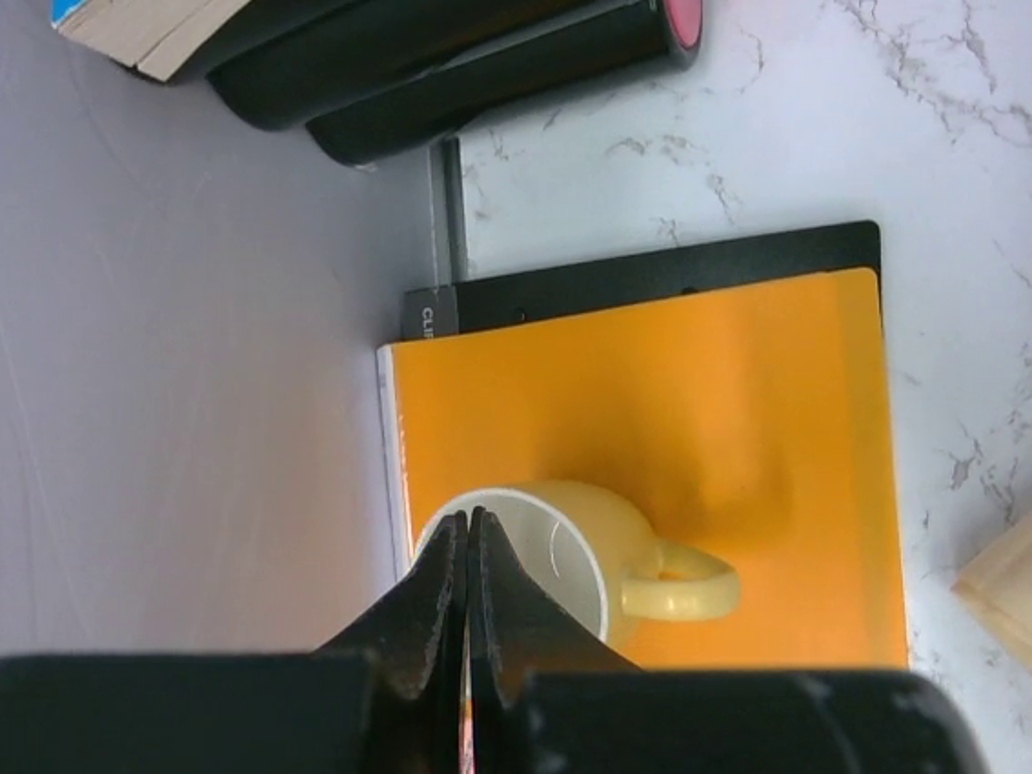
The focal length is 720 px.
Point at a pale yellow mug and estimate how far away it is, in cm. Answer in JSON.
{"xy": [588, 547], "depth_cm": 23.8}
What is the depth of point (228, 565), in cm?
31.5
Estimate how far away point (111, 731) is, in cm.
3.2
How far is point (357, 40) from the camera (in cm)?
27.6
